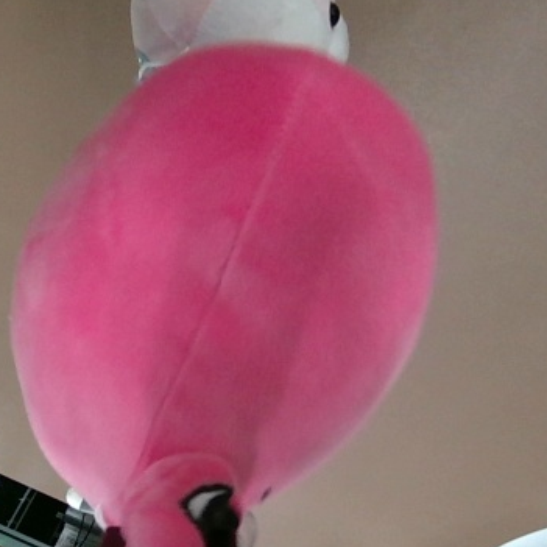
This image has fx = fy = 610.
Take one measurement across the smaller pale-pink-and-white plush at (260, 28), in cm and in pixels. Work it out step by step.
Actual size ≈ 10.1 cm
Endpoints: (131, 28), (346, 28)
Size in the image = 346 - 131 = 215 px
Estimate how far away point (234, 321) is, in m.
0.16
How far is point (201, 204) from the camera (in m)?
0.17
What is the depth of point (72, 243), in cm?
17.5
